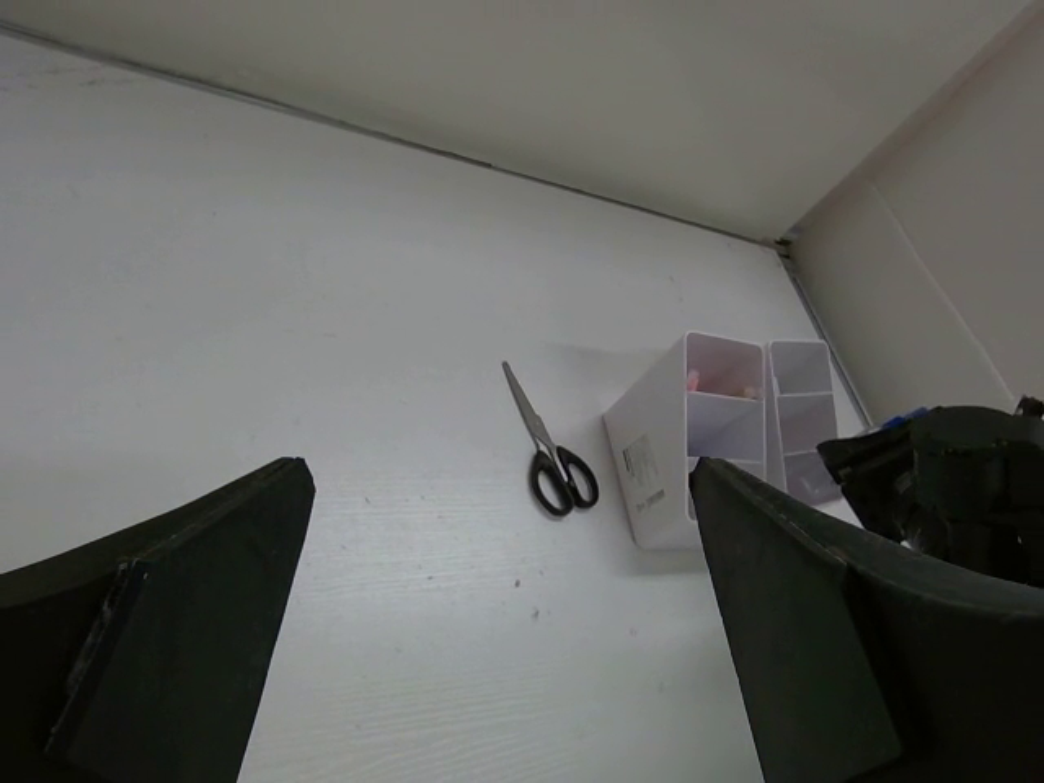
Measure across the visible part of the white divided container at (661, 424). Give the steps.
Actual size ≈ 18.5 cm
Edges: (683, 338), (688, 547)
Apparent size = sqrt((688 - 683)^2 + (547 - 338)^2) = 209 px
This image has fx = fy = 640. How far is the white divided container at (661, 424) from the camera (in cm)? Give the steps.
Depth = focal length * actual size / apparent size = 640 * 18.5 / 209 = 56.7 cm
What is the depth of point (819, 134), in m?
0.833
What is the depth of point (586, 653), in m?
0.491
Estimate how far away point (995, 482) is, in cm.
37.7
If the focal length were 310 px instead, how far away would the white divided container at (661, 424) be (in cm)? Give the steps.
Depth = focal length * actual size / apparent size = 310 * 18.5 / 209 = 27.4 cm
